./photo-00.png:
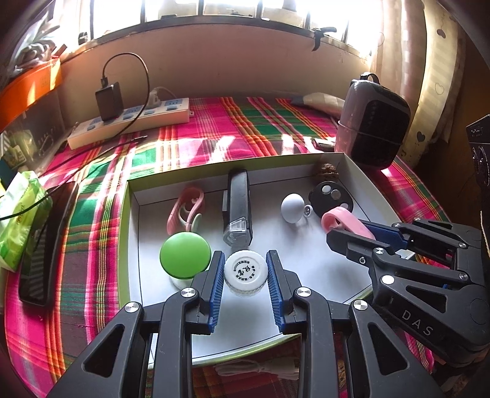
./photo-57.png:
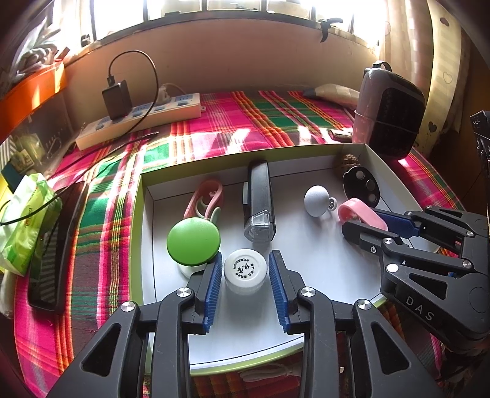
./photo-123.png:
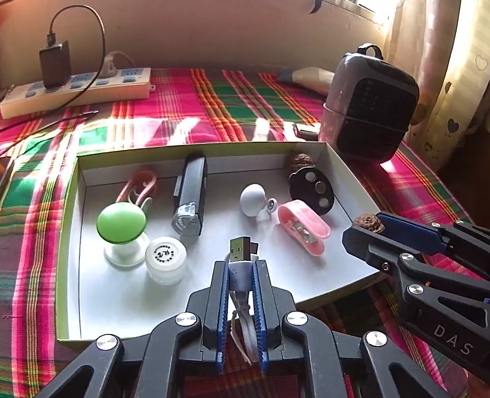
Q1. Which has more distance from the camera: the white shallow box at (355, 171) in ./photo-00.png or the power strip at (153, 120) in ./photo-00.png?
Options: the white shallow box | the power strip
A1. the power strip

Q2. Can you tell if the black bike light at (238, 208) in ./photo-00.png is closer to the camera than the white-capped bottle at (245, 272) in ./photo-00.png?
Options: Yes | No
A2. No

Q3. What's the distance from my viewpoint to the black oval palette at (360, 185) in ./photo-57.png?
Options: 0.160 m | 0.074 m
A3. 0.160 m

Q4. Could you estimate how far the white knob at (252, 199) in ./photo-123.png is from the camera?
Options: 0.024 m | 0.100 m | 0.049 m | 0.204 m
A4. 0.204 m

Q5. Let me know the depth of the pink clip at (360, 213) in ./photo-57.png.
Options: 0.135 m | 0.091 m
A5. 0.135 m

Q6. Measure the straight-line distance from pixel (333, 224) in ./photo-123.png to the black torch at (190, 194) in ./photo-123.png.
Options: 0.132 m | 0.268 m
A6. 0.132 m

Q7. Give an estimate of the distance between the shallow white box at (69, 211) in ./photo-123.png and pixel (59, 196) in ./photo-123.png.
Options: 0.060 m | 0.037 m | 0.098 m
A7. 0.060 m

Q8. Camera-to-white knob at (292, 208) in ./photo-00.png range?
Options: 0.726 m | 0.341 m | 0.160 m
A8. 0.160 m

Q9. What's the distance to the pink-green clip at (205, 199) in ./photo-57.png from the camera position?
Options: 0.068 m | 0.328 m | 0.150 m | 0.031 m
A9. 0.150 m

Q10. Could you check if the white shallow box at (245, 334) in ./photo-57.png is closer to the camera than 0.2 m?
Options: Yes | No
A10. Yes

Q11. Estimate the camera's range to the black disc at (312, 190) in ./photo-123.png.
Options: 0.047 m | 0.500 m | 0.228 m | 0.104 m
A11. 0.228 m

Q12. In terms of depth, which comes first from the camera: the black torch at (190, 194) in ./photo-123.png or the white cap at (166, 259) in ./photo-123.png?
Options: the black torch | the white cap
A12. the white cap

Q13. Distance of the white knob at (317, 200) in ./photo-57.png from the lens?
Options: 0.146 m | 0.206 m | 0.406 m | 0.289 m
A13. 0.146 m

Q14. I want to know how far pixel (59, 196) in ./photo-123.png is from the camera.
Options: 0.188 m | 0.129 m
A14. 0.188 m

